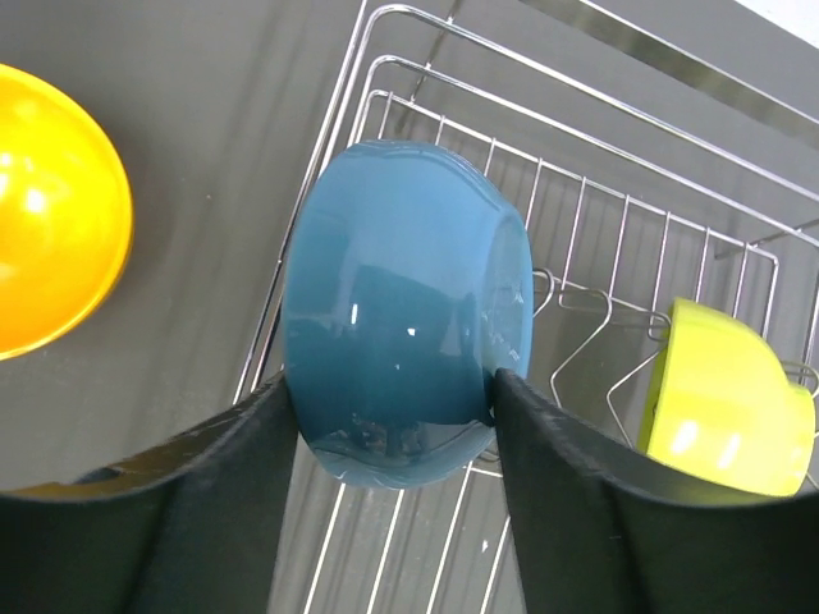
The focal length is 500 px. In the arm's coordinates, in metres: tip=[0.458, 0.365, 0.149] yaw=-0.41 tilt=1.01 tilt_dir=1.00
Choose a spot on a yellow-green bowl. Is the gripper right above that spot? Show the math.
Yellow-green bowl: at (726, 418)
Where the gripper would land: (396, 379)
Gap right in the picture ~ 0.142 m
Gap up in the picture ~ -0.017 m
Picture right, in the arm's axes = (cos(yaw), sin(yaw)) = (cos(-0.41), sin(-0.41)) = (0.917, -0.399)
Picture up, in the arm's axes = (-sin(yaw), cos(yaw)) = (0.399, 0.917)
Move = gap right * picture right + gap up * picture up = 0.142 * (0.917, -0.399) + (-0.017) * (0.399, 0.917) = (0.123, -0.072) m
Goal = tip + move = (0.458, 0.365) + (0.123, -0.072) = (0.581, 0.293) m
Length of the move = sqrt(0.123**2 + (-0.072)**2) = 0.143 m
Lined up (within 0.02 m)? 0.143 >= 0.02, so no
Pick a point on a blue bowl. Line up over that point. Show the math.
Blue bowl: at (407, 291)
Where the gripper would land: (396, 379)
Gap right in the picture ~ -0.006 m (measured parallel to the ground, though from here the point appears right of the landing spot)
Gap up in the picture ~ 0.020 m
Picture right, in the arm's axes = (cos(yaw), sin(yaw)) = (cos(-0.41), sin(-0.41)) = (0.917, -0.399)
Picture up, in the arm's axes = (-sin(yaw), cos(yaw)) = (0.399, 0.917)
Move = gap right * picture right + gap up * picture up = -0.006 * (0.917, -0.399) + 0.020 * (0.399, 0.917) = (0.002, 0.021) m
Goal = tip + move = (0.458, 0.365) + (0.002, 0.021) = (0.460, 0.386) m
Length of the move = sqrt(0.002**2 + 0.021**2) = 0.021 m
Already lined up (within 0.02 m)? 0.021 >= 0.02, so no
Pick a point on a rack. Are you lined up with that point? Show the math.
Rack: at (723, 256)
Where the gripper would land: (396, 379)
Gap right in the picture ~ 0.257 m
Gap up in the picture ~ 0.081 m
Picture right, in the arm's axes = (cos(yaw), sin(yaw)) = (cos(-0.41), sin(-0.41)) = (0.917, -0.399)
Picture up, in the arm's axes = (-sin(yaw), cos(yaw)) = (0.399, 0.917)
Move = gap right * picture right + gap up * picture up = 0.257 * (0.917, -0.399) + 0.081 * (0.399, 0.917) = (0.268, -0.028) m
Goal = tip + move = (0.458, 0.365) + (0.268, -0.028) = (0.726, 0.337) m
Length of the move = sqrt(0.268**2 + (-0.028)**2) = 0.269 m
Lined up (within 0.02 m)? 0.269 >= 0.02, so no
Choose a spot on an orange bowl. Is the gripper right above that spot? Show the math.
Orange bowl: at (67, 216)
Where the gripper would land: (396, 379)
Gap right in the picture ~ -0.126 m
Gap up in the picture ~ 0.067 m
Picture right, in the arm's axes = (cos(yaw), sin(yaw)) = (cos(-0.41), sin(-0.41)) = (0.917, -0.399)
Picture up, in the arm's axes = (-sin(yaw), cos(yaw)) = (0.399, 0.917)
Move = gap right * picture right + gap up * picture up = -0.126 * (0.917, -0.399) + 0.067 * (0.399, 0.917) = (-0.089, 0.112) m
Goal = tip + move = (0.458, 0.365) + (-0.089, 0.112) = (0.369, 0.477) m
Length of the move = sqrt((-0.089)**2 + 0.112**2) = 0.143 m
Lined up (within 0.02 m)? 0.143 >= 0.02, so no
